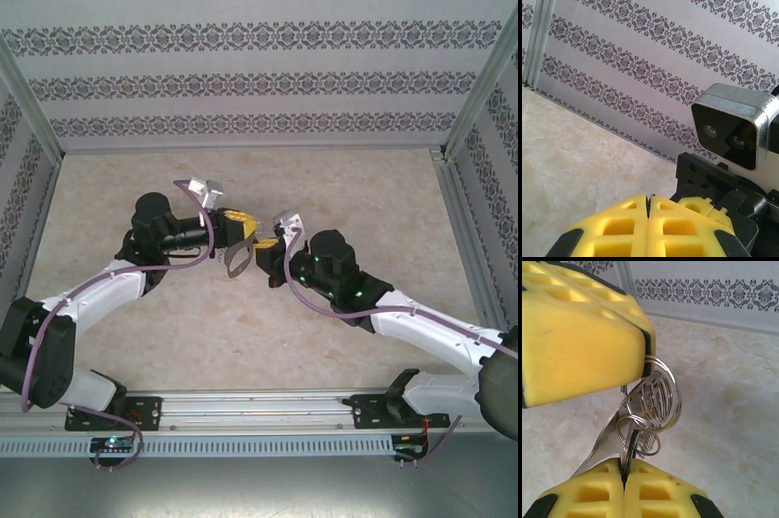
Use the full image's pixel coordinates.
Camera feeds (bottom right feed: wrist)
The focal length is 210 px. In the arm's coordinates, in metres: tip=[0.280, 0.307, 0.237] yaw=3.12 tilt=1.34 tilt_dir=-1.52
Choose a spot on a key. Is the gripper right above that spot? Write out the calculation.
Key: at (627, 457)
Where the gripper would land: (625, 471)
Gap right in the picture ≈ 0.004 m
Gap up in the picture ≈ 0.001 m
Picture right, in the arm's axes = (cos(yaw), sin(yaw)) = (cos(3.12), sin(3.12)) = (-1.000, 0.022)
Picture up, in the arm's axes = (-sin(yaw), cos(yaw)) = (-0.022, -1.000)
Move = gap right × picture right + gap up × picture up = 0.004 × (-1.000, 0.022) + 0.001 × (-0.022, -1.000) = (-0.004, -0.001) m
Target = tip + move = (0.280, 0.307) + (-0.004, -0.001) = (0.276, 0.306) m
Length of the move = √((-0.004)² + (-0.001)²) = 0.004 m
Lined up (within 0.02 m)? 0.004 < 0.02, so yes
